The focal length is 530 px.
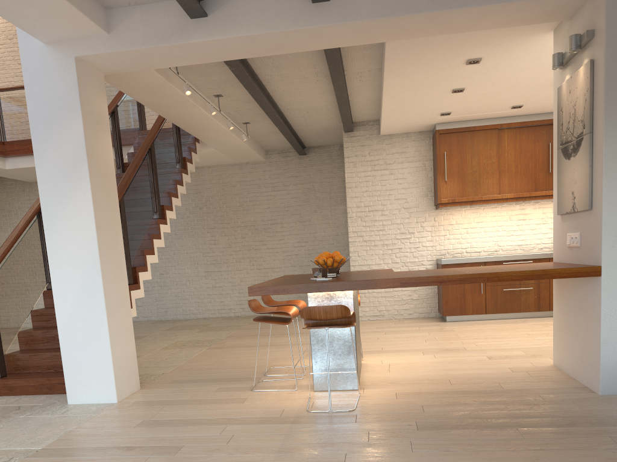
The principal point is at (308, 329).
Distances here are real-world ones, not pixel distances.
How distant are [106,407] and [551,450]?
329cm

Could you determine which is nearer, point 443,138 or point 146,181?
point 146,181

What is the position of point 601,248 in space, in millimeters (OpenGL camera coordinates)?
(2010, 555, -3609)

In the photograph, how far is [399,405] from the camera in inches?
151

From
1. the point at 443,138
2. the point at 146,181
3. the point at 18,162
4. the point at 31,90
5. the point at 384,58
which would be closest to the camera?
the point at 31,90

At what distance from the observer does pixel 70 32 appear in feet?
12.7

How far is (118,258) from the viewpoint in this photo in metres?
4.54

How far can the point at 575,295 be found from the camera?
4118 mm

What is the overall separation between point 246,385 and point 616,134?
338cm

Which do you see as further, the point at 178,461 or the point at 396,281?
the point at 396,281

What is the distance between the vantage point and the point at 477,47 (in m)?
4.59

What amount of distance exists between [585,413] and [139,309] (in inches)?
346

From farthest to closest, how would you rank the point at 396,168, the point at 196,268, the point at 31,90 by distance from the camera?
the point at 196,268, the point at 396,168, the point at 31,90

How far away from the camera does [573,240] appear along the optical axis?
13.3ft

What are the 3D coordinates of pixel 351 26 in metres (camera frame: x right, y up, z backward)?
(0.31, 2.19, -3.80)

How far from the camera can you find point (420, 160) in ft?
25.9

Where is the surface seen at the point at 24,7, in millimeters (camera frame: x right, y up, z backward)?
(-1870, 2118, -3457)

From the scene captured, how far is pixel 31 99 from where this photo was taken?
4103 millimetres

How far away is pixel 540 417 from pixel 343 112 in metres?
4.90

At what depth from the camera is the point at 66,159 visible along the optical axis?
4139 millimetres

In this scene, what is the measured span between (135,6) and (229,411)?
309 cm

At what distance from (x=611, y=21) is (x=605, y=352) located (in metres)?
2.18

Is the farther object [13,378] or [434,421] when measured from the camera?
[13,378]
